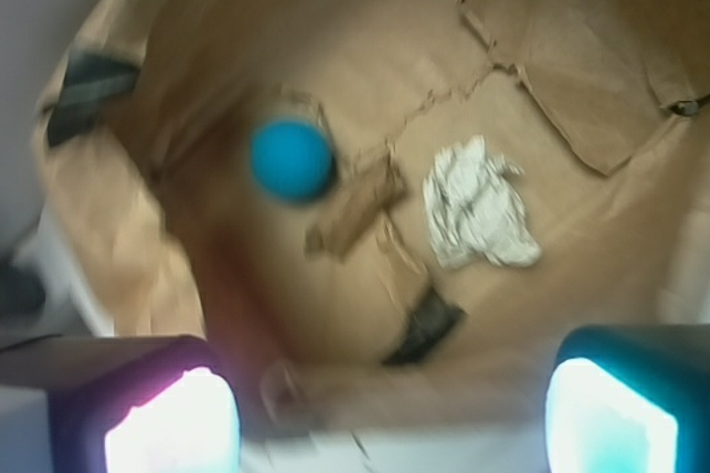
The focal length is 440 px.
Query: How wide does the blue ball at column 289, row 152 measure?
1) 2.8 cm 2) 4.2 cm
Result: 2) 4.2 cm
